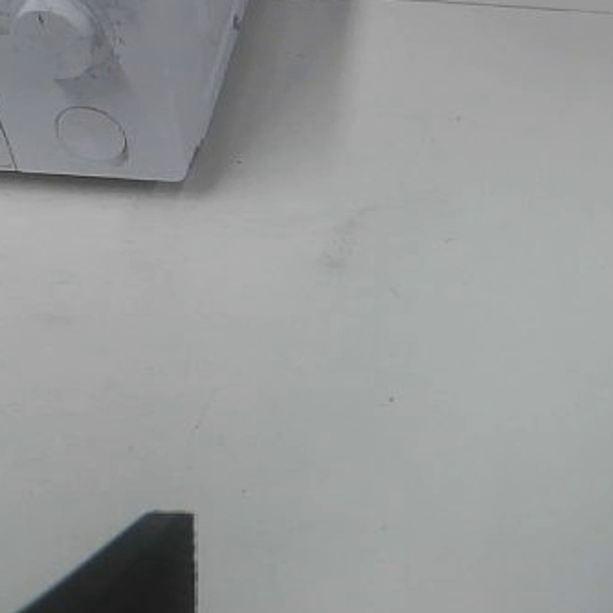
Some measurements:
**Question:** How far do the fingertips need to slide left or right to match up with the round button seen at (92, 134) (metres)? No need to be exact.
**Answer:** Left by 0.17 m

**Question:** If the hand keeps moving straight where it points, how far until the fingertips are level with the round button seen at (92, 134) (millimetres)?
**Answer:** 401 mm

